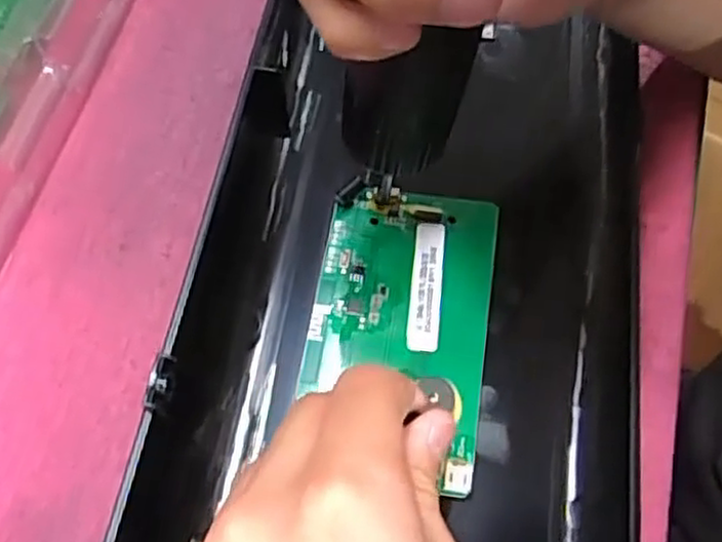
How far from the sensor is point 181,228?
0.937 ft

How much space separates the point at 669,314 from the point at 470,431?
0.288 ft

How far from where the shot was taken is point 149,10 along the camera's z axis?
0.337m

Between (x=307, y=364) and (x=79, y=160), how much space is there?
0.132m

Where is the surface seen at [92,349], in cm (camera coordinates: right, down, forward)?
(-9.5, 2.8, 26.6)

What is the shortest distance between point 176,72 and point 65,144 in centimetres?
5.6

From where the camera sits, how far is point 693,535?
393 millimetres

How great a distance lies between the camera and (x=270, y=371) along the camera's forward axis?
258 mm

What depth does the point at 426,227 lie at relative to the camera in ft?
0.897

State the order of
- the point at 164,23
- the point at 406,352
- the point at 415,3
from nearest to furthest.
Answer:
1. the point at 415,3
2. the point at 406,352
3. the point at 164,23

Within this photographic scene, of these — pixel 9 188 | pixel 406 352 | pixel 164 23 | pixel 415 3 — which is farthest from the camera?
pixel 164 23

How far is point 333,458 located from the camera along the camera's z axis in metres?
0.158

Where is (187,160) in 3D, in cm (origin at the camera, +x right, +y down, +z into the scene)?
(-7.1, -4.5, 30.4)

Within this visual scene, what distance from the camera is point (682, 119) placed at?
29.5 cm

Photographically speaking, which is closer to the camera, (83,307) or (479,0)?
(479,0)

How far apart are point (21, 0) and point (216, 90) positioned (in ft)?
0.320

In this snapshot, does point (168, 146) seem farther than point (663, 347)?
Yes

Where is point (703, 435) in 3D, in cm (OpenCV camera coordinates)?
(19.5, 9.4, 42.6)

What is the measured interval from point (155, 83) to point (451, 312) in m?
0.165

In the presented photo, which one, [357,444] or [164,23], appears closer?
[357,444]

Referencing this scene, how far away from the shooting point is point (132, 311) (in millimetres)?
272

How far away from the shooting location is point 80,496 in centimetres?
24.3

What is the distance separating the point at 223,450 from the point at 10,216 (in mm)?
127
